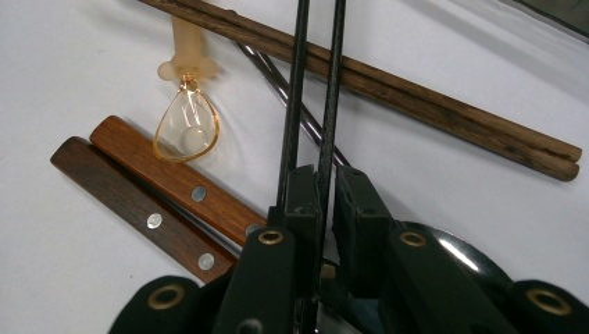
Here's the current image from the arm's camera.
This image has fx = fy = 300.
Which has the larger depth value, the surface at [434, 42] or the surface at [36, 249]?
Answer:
The surface at [434, 42].
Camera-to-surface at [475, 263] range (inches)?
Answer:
3.2 inches.
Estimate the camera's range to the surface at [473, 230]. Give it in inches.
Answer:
4.5 inches.
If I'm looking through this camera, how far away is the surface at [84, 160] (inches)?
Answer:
4.9 inches.
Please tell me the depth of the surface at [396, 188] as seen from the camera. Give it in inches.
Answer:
4.7 inches.
